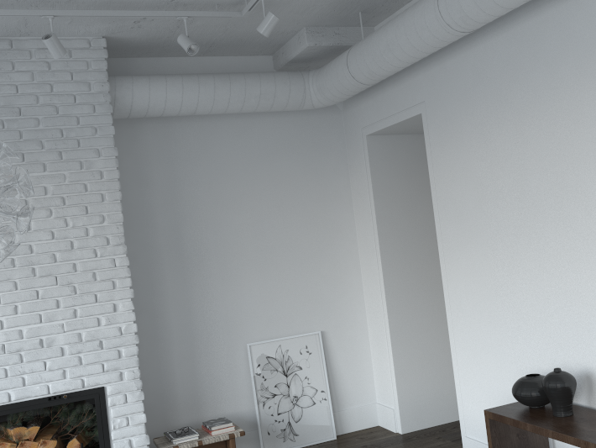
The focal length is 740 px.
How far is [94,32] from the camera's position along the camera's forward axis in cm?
513

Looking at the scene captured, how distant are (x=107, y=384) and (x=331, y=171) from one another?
8.26ft

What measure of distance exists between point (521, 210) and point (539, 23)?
3.44ft

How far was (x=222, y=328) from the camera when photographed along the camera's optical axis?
5992mm

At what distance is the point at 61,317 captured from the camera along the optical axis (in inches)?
198

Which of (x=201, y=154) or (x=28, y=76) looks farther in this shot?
(x=201, y=154)

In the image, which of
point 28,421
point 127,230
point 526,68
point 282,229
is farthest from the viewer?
point 282,229

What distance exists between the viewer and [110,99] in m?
5.22

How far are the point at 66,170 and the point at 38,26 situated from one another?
3.09ft

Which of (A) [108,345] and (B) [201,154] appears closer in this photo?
(A) [108,345]

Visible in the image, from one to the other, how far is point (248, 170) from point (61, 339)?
1994 millimetres

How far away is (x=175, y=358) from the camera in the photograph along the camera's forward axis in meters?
5.86

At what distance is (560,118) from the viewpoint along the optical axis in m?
3.82

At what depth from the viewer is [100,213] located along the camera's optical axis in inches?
203

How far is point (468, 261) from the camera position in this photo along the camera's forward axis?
4800 millimetres

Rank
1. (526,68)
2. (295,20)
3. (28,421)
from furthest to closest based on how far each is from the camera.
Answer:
(295,20) → (28,421) → (526,68)

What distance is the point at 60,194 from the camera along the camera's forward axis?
16.7 feet

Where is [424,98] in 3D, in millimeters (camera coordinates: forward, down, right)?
(5111, -869, 878)

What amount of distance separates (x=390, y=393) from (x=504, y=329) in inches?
73.5

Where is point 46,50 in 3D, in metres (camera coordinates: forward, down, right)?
(5.10, -1.17, -1.69)

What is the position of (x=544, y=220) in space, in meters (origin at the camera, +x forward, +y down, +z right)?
(4.03, -0.02, 1.36)

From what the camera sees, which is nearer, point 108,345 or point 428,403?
point 108,345

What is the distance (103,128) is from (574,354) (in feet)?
11.1
